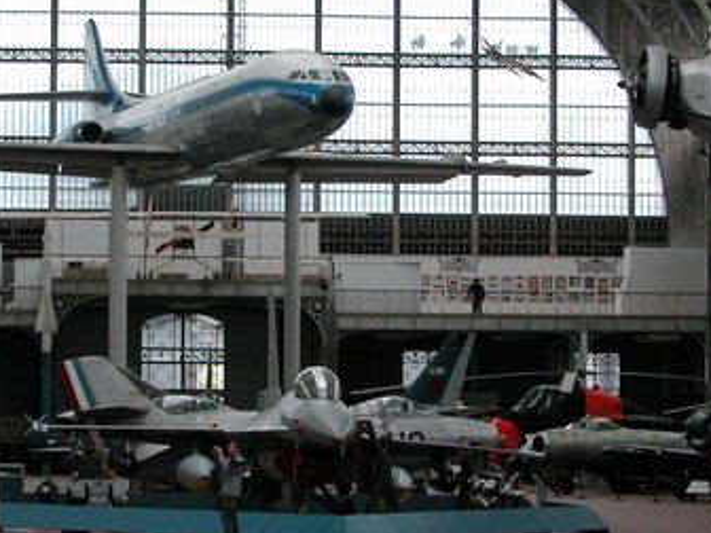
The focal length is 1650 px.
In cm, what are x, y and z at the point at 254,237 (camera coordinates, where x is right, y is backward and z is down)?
(-365, -5989, -104)

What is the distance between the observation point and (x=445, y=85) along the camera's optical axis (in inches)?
2563

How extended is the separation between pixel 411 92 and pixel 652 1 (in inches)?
389

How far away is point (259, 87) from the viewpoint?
118 ft

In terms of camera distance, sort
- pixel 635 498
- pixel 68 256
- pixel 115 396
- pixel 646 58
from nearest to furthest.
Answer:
pixel 646 58
pixel 115 396
pixel 635 498
pixel 68 256

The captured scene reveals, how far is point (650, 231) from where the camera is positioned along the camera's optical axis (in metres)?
66.2

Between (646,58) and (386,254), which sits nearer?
(646,58)

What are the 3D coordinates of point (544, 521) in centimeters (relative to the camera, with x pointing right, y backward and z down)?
(319, -2836, 431)

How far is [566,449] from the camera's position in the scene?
140ft

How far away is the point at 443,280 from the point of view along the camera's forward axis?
62292 millimetres

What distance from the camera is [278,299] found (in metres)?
59.9

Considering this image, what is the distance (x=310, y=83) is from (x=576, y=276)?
28.9 meters

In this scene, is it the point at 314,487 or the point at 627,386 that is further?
the point at 627,386

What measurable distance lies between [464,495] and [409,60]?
116 feet

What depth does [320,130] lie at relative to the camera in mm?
36404

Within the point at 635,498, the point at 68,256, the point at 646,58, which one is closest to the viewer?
the point at 646,58

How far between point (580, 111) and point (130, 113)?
2787cm

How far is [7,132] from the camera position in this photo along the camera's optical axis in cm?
6334

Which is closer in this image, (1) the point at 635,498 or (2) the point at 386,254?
(1) the point at 635,498

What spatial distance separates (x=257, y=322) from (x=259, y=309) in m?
2.53

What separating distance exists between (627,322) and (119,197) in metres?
25.5

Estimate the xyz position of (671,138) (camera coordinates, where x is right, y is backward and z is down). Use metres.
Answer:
(12.52, -66.22, -5.09)

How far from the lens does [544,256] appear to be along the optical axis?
2533 inches
